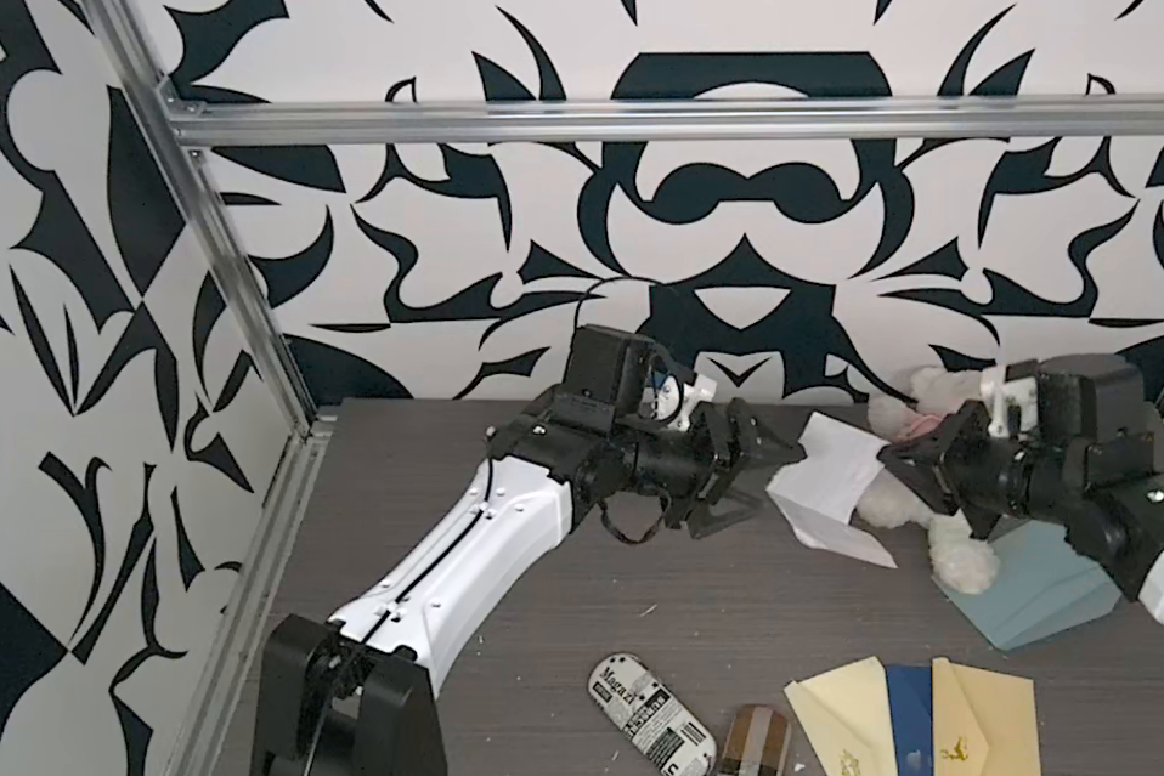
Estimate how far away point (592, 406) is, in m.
0.689
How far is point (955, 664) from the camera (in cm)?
97.1
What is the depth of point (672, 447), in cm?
74.4
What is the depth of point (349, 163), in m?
0.991
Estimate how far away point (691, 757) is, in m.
0.889
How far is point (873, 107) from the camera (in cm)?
94.7
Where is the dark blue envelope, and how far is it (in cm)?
(911, 689), 95.7 cm
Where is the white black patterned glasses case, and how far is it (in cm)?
(637, 702), 92.3 cm
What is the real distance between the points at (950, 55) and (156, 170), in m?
0.820
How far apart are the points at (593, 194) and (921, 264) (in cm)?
39.6
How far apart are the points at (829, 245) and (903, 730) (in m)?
0.555
